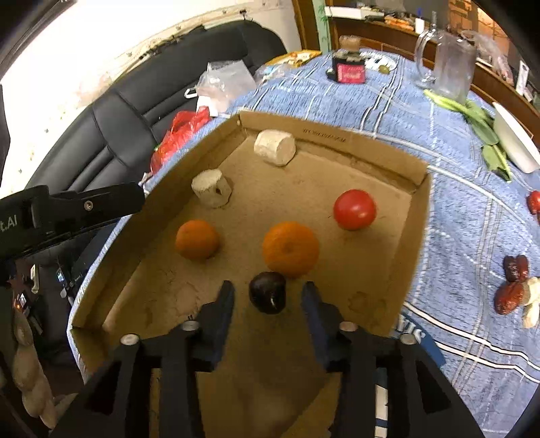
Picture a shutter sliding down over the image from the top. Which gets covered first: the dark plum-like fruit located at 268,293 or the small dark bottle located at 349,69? the small dark bottle
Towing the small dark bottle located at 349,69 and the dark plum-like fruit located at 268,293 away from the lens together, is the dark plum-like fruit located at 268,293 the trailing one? yes
